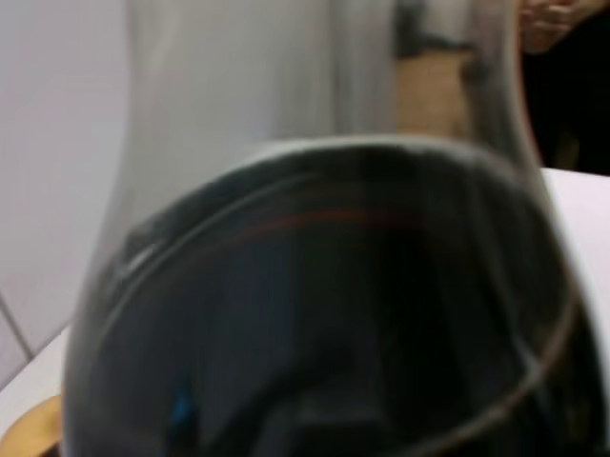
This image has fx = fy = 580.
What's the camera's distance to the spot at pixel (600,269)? 16.7 inches
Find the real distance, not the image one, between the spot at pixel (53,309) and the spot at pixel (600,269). 15.3 inches
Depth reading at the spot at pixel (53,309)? 15.8 inches
